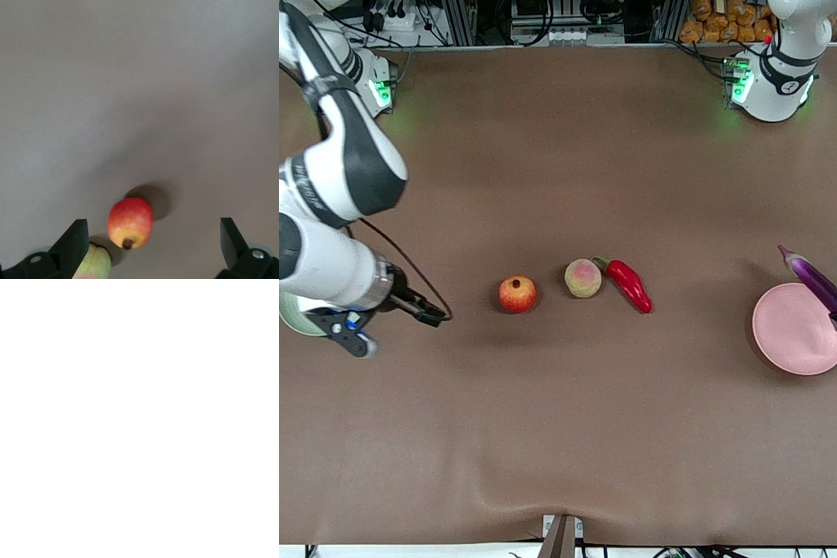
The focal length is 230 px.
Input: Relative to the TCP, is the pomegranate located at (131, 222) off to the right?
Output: No
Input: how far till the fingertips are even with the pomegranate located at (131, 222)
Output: 0.185 m
